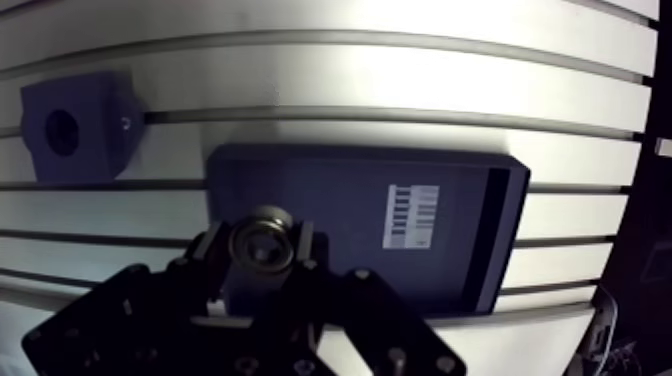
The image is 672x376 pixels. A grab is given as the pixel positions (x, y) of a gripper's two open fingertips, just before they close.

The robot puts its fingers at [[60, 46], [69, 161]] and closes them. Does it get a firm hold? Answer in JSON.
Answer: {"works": false, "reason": "finger_hits_object"}

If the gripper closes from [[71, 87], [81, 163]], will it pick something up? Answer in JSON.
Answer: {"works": false, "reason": "too_narrow"}

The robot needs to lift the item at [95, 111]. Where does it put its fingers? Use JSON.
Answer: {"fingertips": [[107, 60], [121, 181]]}

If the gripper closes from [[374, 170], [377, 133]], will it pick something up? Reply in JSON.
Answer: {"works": true}

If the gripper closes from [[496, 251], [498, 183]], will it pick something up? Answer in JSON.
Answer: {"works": false, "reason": "too_narrow"}

